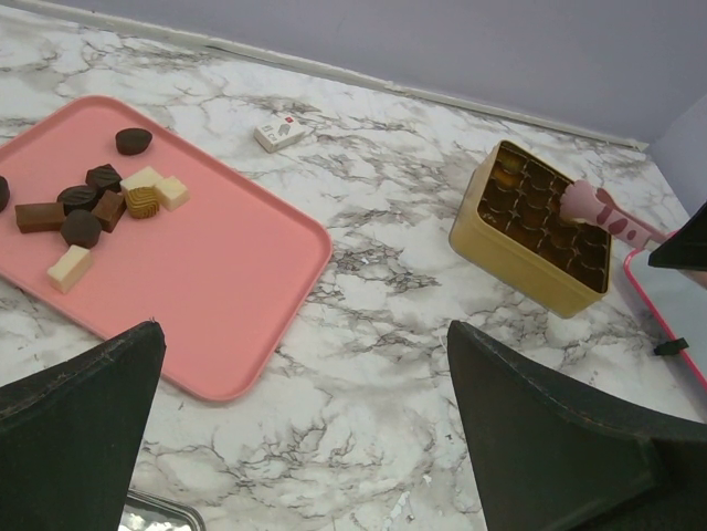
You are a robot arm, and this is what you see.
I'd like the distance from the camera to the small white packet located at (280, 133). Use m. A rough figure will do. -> Its depth is about 0.56 metres.
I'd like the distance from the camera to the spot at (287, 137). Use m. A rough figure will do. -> Its depth is about 0.56 metres.
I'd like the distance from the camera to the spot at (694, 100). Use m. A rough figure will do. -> Its depth is about 0.89 metres.
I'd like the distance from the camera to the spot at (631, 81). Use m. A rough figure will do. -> Its depth is about 0.82 metres.
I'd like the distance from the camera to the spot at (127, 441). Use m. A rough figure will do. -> Its depth is about 0.12 metres.
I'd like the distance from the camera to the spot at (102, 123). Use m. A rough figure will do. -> Its depth is about 0.48 metres.
